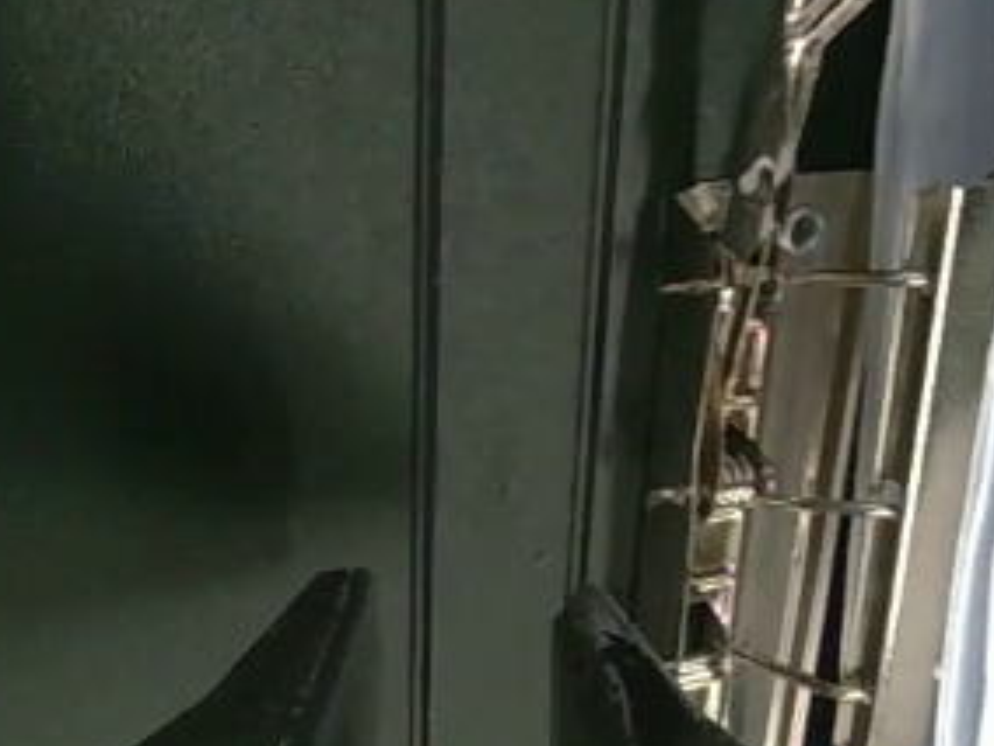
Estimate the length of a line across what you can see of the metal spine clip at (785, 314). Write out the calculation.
Actual size ≈ 3.4 cm
Opposite edges: (665, 295), (987, 346)
Size in pixels = √((987 - 665)² + (346 - 295)²) = 326 px
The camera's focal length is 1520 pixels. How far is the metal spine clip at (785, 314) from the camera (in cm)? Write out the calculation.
Distance = focal length × actual size / size in pixels = 1520 × 3.4 / 326 = 15.9 cm
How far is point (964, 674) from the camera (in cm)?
18.5
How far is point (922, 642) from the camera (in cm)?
17.4
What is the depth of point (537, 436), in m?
0.17
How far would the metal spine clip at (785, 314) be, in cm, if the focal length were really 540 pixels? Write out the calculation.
Distance = focal length × actual size / size in pixels = 540 × 3.4 / 326 = 5.6 cm
